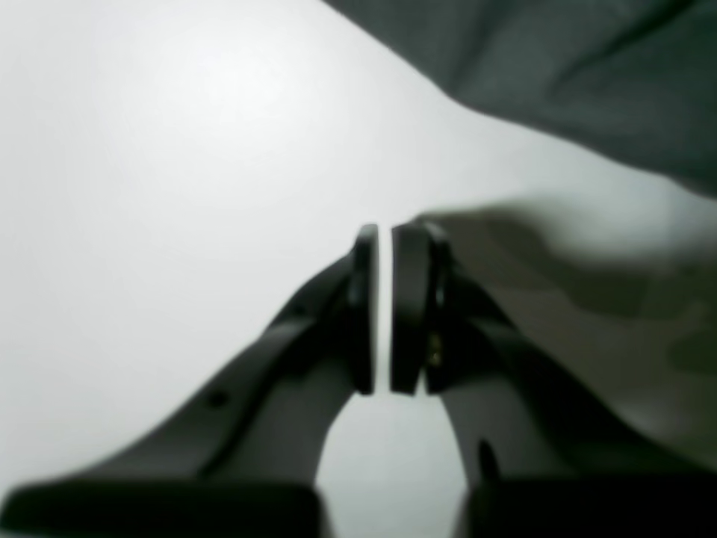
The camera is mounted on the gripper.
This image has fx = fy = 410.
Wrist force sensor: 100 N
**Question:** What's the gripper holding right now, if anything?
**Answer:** Nothing is visible between the gripper's fingers.

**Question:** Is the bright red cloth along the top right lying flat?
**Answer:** The cloth-like item at the top right is dark grey, not bright red.

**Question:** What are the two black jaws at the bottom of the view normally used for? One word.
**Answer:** Gripping

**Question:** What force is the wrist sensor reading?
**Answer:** The wrist force sensor reads 100 N.

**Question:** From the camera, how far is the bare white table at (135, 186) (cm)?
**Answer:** 13.7

